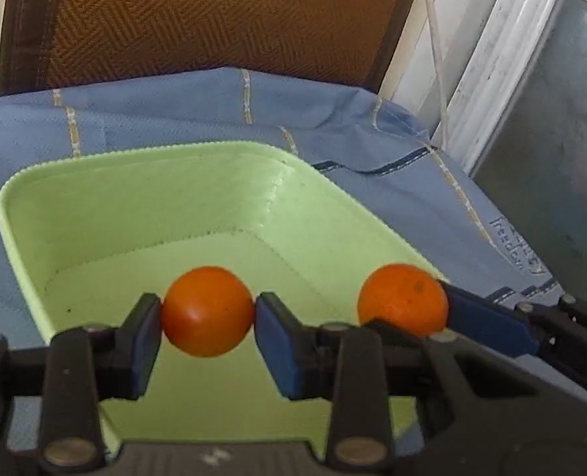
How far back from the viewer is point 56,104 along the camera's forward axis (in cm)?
31.1

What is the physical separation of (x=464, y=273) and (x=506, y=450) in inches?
11.80

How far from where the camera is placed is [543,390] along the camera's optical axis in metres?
0.08

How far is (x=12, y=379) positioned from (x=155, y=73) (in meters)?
0.33

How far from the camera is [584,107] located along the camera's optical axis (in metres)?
0.42

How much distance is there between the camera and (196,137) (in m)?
0.35

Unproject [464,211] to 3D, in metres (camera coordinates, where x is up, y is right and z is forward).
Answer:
(0.021, 0.156, 0.428)

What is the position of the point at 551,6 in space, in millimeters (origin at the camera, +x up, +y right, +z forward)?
(225, 275, 413)

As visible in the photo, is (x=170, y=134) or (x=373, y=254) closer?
(x=373, y=254)

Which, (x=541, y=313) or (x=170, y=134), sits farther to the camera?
(x=170, y=134)

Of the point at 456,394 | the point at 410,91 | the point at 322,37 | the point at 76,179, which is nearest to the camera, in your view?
the point at 456,394

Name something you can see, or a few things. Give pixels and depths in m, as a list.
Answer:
- smooth orange fruit [208,311]: 0.144 m
- pale green basket [136,172]: 0.236 m

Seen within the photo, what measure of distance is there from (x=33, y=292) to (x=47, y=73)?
0.775 feet

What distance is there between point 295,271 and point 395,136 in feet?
0.76

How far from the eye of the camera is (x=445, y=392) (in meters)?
0.08

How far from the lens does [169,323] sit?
146mm

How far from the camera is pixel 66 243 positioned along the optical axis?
217 mm

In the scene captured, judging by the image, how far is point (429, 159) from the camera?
0.45m
